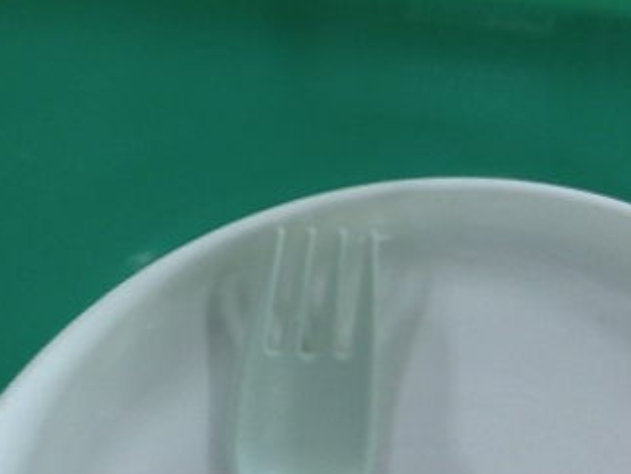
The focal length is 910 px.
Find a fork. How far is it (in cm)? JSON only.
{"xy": [301, 445], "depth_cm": 15.8}
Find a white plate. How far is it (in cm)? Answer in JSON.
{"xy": [628, 423], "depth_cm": 16.2}
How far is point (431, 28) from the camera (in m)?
0.167
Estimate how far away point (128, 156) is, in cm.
16.7
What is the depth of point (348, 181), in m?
0.168
